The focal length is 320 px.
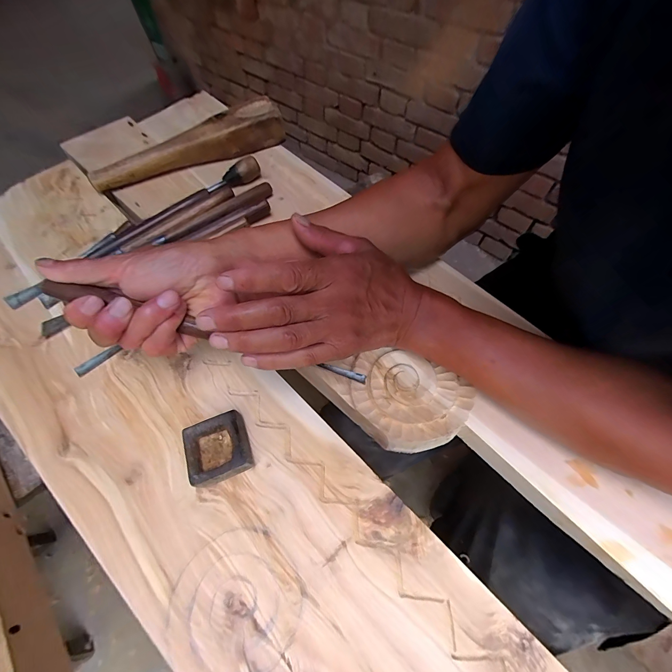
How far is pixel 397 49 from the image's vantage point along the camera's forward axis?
101.2 centimetres

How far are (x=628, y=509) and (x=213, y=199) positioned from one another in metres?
0.520

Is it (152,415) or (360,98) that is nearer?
(152,415)

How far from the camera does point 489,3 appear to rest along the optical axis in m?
0.791

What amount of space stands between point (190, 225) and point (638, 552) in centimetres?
52.5

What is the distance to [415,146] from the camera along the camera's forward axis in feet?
3.817

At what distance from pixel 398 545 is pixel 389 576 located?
0.068 ft

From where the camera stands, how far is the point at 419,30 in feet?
3.086

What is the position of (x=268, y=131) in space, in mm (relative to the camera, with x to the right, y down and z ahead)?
(-100, -305, 475)

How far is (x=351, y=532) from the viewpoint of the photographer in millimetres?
247

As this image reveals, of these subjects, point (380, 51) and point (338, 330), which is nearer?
point (338, 330)

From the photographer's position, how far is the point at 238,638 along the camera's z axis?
0.733ft

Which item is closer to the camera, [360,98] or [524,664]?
[524,664]

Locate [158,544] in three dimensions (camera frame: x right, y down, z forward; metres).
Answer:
(-0.139, 0.163, 0.250)

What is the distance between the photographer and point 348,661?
0.215 meters

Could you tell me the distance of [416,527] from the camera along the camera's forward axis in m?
0.247

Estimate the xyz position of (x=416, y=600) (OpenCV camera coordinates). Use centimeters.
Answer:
(5.8, 18.9, 22.7)

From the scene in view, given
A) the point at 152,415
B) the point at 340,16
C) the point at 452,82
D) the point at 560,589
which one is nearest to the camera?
the point at 152,415

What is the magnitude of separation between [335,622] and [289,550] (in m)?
0.056

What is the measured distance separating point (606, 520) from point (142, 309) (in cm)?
38.2

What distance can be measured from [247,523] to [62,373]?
0.246m

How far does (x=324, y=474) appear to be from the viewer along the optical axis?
0.268 meters

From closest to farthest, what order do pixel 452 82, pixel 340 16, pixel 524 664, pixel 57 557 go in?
pixel 524 664 < pixel 57 557 < pixel 452 82 < pixel 340 16
